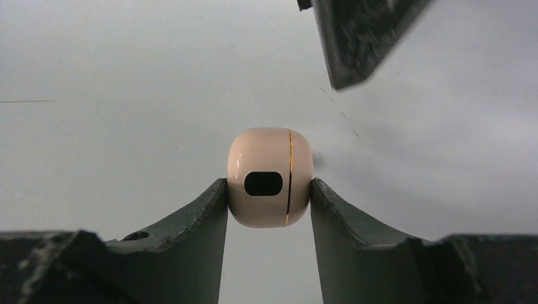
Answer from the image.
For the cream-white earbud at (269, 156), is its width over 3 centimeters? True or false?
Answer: true
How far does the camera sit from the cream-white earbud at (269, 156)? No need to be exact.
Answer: 0.13 meters
